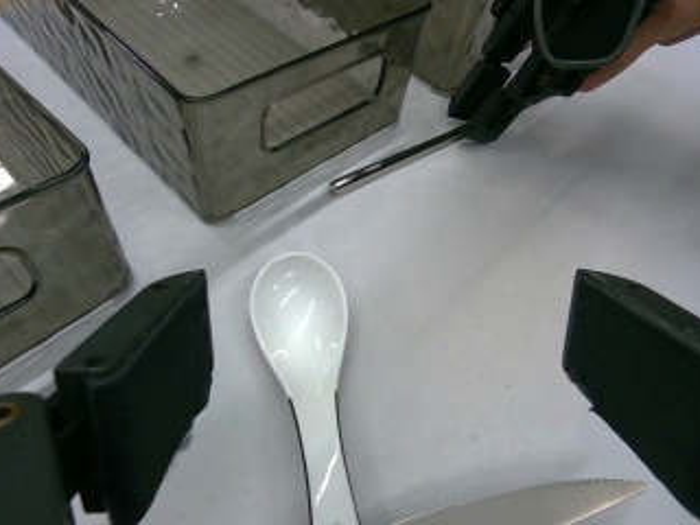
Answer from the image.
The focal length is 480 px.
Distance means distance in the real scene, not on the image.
Q: Distance of the spot at (x=456, y=491) relative to the spot at (x=298, y=340)? Round it.
A: It comes to 3 inches.
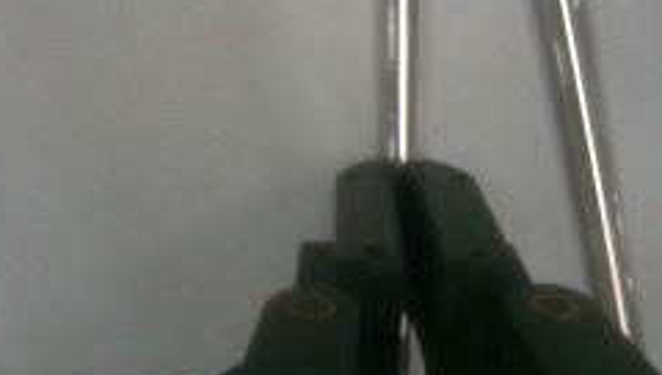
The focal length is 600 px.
Q: Distance of the spot at (x=153, y=271) relative to the spot at (x=630, y=59)? Round it.
A: It comes to 4 inches.
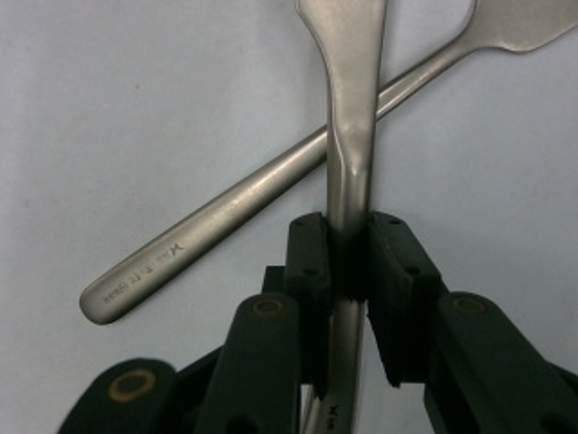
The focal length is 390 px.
Q: Distance of the spot at (x=93, y=286) relative to the spot at (x=432, y=290)? Round it.
A: It comes to 4 inches.
